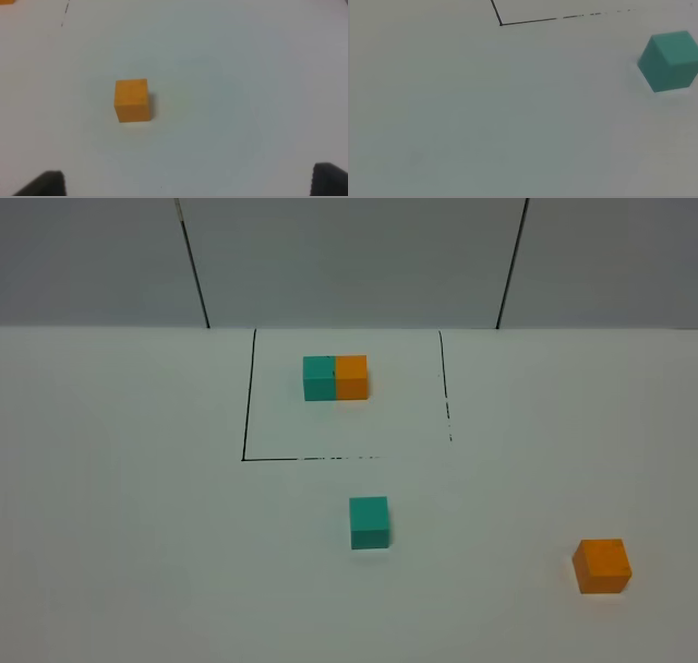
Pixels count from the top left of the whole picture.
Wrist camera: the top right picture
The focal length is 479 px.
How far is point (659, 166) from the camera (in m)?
0.43
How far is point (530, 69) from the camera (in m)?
0.50
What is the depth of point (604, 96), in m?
0.48
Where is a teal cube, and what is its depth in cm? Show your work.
Pixel: (672, 60)
Opposite edges: (667, 33), (675, 89)
Span in pixels = √((675 - 667)² + (89 - 33)²) = 57 px
Real span ≈ 5.6 cm
Depth = focal length · real span / span in pixels = 479 · 5.6 / 57 = 47.1 cm
